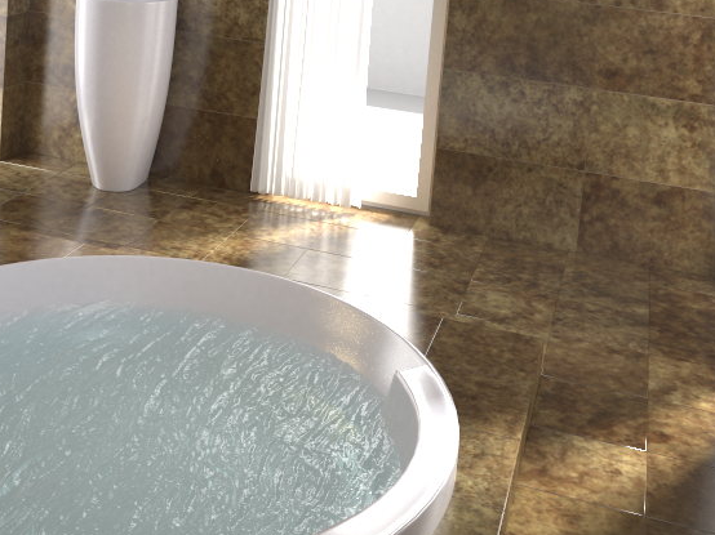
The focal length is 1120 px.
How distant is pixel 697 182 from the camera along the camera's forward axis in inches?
188

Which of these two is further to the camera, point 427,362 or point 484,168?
point 484,168

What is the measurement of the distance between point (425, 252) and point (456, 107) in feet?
2.09

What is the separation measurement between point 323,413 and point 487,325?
1.03 meters

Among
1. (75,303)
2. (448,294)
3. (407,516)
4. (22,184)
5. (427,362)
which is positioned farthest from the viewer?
(22,184)

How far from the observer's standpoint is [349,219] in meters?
5.11

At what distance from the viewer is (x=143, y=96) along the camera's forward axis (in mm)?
4923

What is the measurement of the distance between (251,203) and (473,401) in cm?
202

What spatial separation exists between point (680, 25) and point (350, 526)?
2753 mm

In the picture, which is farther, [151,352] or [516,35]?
[516,35]

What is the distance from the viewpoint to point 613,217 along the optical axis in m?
4.92

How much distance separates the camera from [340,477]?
3.12 metres

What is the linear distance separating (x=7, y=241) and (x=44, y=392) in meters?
1.04

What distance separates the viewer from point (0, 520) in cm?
278

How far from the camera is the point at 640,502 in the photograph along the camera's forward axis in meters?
3.31

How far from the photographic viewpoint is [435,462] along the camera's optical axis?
297 centimetres

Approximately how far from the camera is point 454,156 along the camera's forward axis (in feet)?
16.4

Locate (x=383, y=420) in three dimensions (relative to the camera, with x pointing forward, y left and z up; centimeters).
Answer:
(339, -7, -41)

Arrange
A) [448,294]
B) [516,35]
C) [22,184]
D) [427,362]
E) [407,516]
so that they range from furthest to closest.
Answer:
[22,184] > [516,35] > [448,294] > [427,362] > [407,516]

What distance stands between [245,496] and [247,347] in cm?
78

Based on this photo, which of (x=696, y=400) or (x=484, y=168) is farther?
(x=484, y=168)

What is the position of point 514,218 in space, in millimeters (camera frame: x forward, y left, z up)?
(5032, -678, 216)

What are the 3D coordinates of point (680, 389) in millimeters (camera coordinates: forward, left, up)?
(3936, -1036, -364)
